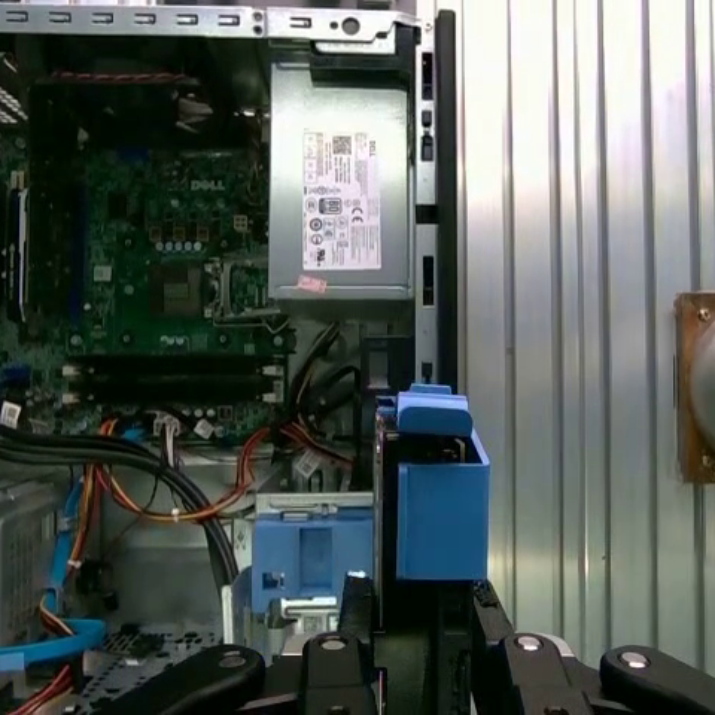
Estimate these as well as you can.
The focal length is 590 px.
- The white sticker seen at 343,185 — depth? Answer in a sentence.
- The white sticker seen at 343,185 is at a depth of 324 mm.
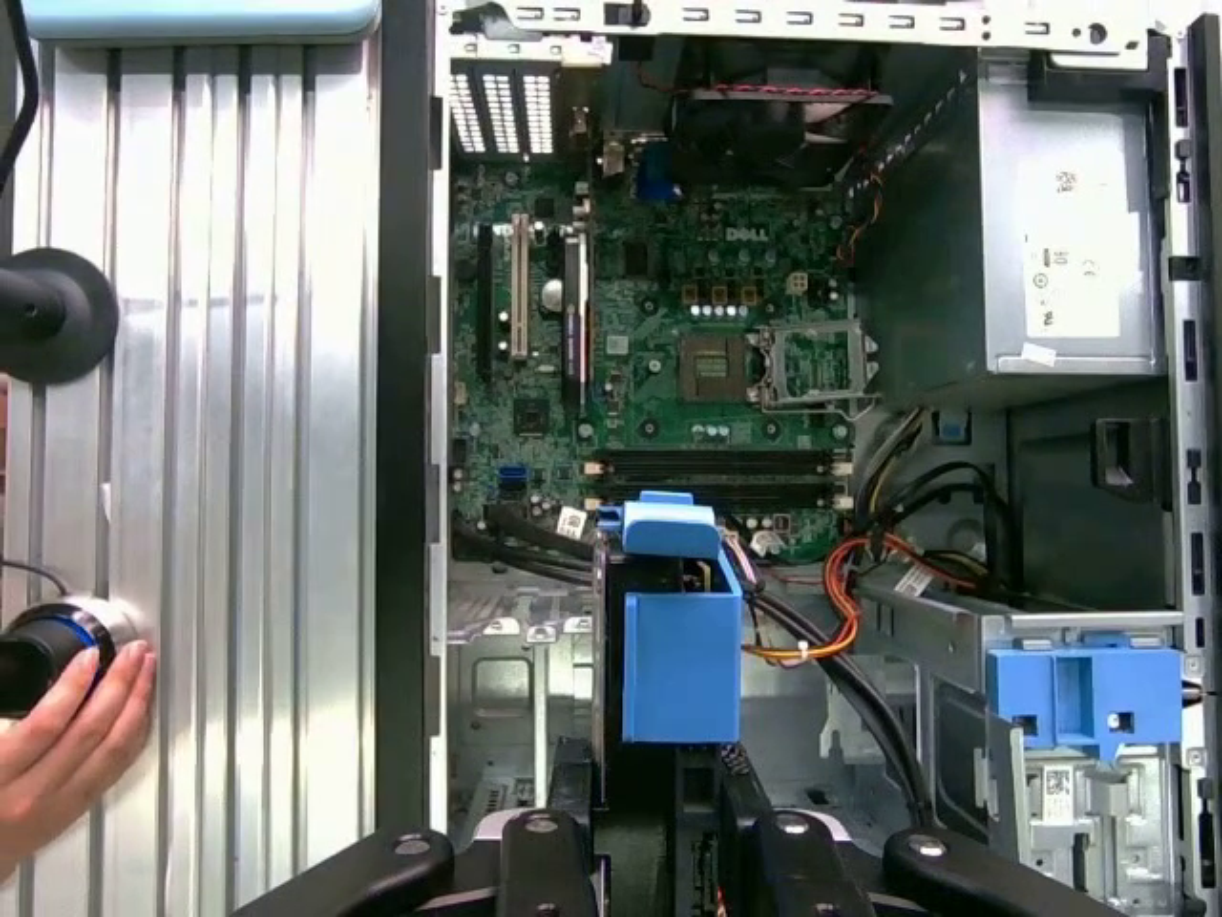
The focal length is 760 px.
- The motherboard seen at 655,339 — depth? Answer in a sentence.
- The motherboard seen at 655,339 is at a depth of 461 mm.
